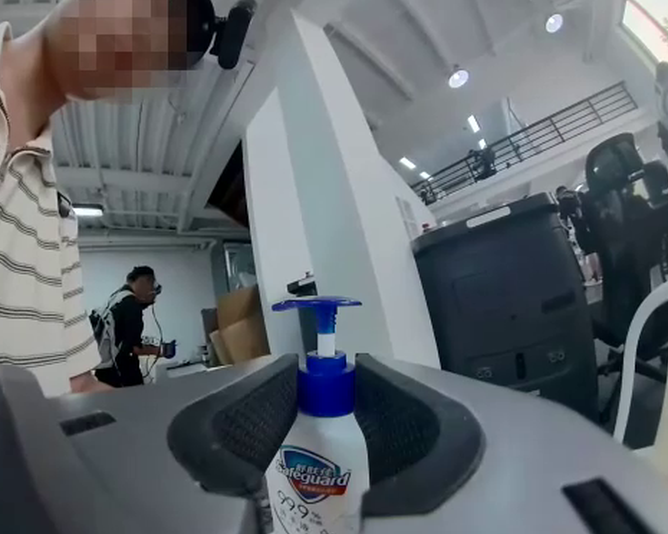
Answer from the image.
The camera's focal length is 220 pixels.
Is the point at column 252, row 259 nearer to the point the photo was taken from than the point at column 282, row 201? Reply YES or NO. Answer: NO
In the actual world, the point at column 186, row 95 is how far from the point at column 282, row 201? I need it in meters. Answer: Straight line: 1.16 metres.
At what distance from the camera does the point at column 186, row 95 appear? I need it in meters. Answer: 1.15 metres from the camera.
